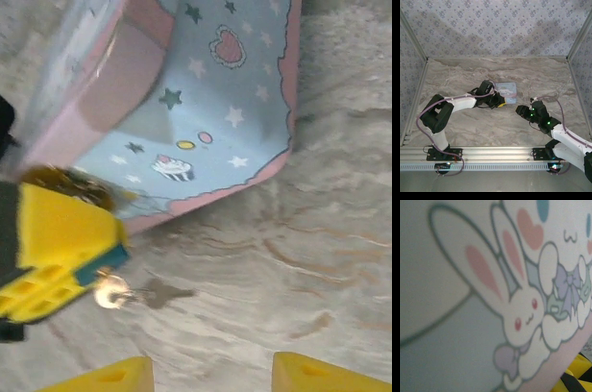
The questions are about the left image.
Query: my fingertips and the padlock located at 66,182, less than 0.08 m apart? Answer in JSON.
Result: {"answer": false}
